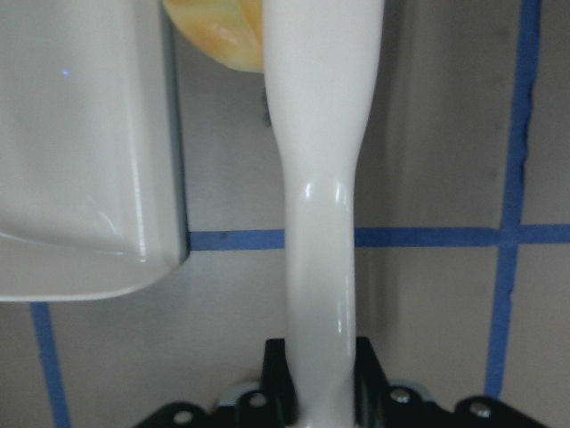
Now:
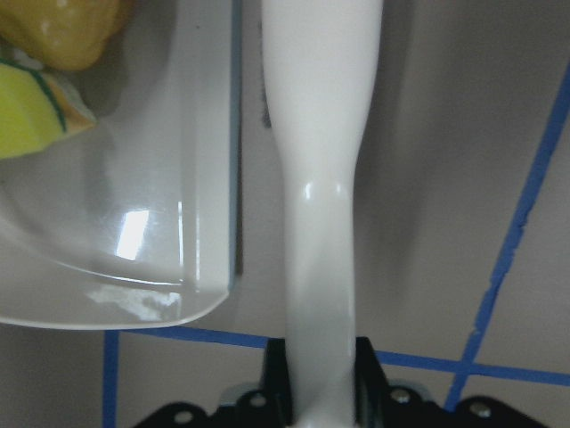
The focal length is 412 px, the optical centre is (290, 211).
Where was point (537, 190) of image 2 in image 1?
out of view
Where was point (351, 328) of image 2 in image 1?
moved
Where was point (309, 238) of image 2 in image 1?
moved
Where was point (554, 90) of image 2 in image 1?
out of view
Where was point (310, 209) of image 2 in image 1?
moved
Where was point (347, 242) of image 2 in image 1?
moved
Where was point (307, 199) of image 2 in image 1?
moved
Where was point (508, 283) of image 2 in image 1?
out of view
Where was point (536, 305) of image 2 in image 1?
out of view
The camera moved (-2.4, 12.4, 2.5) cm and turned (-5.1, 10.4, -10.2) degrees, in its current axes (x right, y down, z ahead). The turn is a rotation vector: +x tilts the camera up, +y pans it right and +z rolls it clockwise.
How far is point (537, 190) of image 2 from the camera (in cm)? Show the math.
Match in image 1: out of view, so can't triangulate
Depth by eye ~ 23.9 cm
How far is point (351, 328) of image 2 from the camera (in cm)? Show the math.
Match in image 1: it moved, so can't triangulate
Depth by eye ~ 14.8 cm
